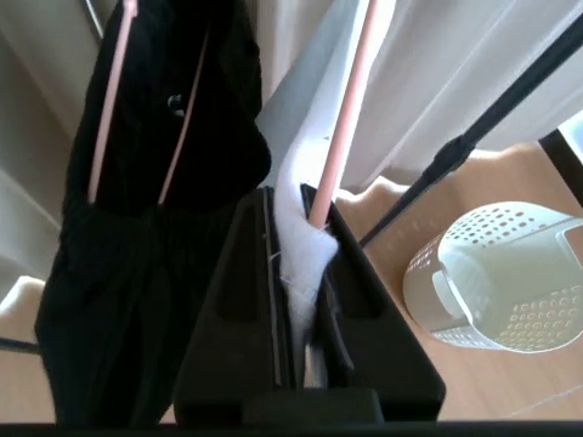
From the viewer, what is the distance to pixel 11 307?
1.08 metres

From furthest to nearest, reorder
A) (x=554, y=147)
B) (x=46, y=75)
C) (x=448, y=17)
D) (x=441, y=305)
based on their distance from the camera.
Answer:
(x=554, y=147), (x=441, y=305), (x=448, y=17), (x=46, y=75)

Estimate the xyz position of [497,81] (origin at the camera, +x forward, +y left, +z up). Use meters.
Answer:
(0.888, -0.443, 0.296)

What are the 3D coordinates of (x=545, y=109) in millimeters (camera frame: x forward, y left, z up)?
(1191, -728, 313)

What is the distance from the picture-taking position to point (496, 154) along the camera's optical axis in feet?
4.88

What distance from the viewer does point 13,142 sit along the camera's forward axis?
533 millimetres

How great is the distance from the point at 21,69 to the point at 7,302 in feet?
2.99

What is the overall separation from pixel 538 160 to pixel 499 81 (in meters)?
0.77

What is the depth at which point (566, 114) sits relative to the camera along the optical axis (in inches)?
49.83

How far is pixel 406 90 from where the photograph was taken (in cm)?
83.9

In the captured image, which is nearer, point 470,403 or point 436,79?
point 436,79

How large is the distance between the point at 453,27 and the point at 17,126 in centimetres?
70.5

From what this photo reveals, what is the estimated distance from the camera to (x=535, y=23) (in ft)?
2.34

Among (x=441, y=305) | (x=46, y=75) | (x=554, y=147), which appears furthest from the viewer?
(x=554, y=147)

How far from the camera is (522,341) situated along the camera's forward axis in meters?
1.09

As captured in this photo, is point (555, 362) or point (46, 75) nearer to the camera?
point (46, 75)

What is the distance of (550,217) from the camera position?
1.09 meters

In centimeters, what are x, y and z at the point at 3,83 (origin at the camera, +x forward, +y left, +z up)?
(44.8, 35.3, 16.6)

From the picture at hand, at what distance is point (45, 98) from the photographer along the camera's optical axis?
50.5 centimetres

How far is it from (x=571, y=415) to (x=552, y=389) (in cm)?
7.8

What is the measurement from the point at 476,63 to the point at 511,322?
792 millimetres

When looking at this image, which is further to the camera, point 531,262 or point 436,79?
point 531,262

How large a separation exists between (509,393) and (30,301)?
1.45 m
